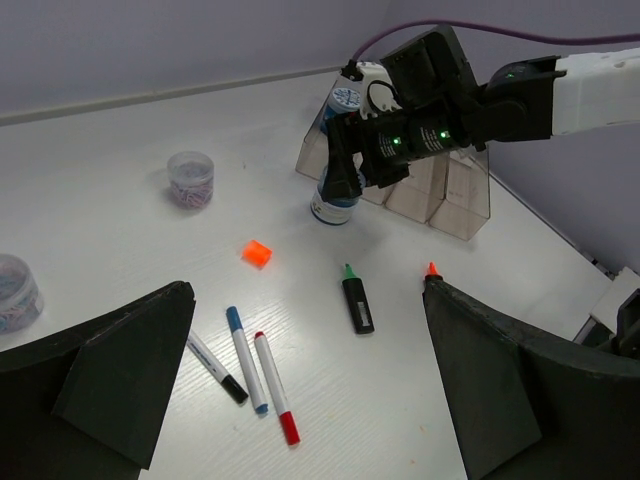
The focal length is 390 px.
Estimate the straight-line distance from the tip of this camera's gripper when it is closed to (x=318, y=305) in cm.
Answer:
34.8

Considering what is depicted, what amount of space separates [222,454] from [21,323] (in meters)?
0.232

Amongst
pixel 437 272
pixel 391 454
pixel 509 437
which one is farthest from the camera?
pixel 437 272

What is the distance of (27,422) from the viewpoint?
6.9 centimetres

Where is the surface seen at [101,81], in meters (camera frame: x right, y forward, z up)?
(-0.349, 0.610, 0.259)

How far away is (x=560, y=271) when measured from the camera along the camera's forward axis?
2.197ft

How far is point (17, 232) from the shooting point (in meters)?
0.437

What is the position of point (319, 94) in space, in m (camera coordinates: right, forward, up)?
(-0.007, 0.802, 0.311)

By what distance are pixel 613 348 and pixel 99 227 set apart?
65.8 centimetres

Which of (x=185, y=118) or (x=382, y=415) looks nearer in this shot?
(x=382, y=415)

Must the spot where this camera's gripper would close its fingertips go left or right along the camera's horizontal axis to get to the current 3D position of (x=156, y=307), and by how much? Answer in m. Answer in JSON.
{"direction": "left", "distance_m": 0.045}

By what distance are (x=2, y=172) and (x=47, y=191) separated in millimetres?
59

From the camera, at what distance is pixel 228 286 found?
473 mm

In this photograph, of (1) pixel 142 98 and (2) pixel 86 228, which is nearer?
(2) pixel 86 228

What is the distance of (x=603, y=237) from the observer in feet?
2.408

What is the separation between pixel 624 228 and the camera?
27.68 inches

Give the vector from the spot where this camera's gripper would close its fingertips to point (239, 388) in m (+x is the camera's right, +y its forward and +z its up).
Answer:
(-0.079, 0.249, -0.129)

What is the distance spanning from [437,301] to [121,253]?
0.425 meters

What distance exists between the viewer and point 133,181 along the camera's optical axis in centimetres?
52.8

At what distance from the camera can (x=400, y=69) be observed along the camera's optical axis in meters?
0.381

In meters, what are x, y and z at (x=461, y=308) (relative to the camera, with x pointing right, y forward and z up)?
(0.040, 0.113, -0.018)

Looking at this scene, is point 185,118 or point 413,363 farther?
point 185,118

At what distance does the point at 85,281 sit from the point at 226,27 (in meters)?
0.501

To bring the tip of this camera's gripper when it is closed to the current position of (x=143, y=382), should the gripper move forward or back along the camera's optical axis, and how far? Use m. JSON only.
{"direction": "back", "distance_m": 0.038}

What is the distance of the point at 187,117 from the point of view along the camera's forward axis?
64.0cm

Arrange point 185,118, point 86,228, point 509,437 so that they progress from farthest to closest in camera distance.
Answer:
point 185,118 > point 86,228 > point 509,437

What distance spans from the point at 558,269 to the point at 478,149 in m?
0.390
